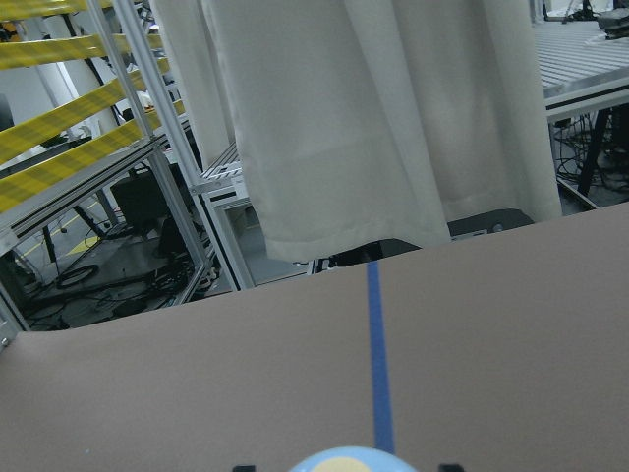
**Is the spot at <194, 182> nearer than 2300 mm to the camera or not? True or false?**
True.

**Depth estimate for the spot at <86, 97>, please. Tell me briefly.**
Approximately 1812 mm.

**How much is the distance from the spot at <230, 91> to the spot at <194, 182>? Tell me briefly.**
Looks like 225 mm.

**What's the range from the camera to the spot at <353, 217>? Tell me briefly.**
About 1022 mm from the camera.

**what is distance of the spot at <551, 338> to the camera
Tell me briefly.**
Approximately 268 mm.

**The spot at <502, 389> or the spot at <230, 91>, farther from camera? Answer in a sentence.**
My answer is the spot at <230, 91>.

**How far into the scene is the spot at <492, 58>, counting from the camera? Answer in a sentence.**
I'd estimate 847 mm.

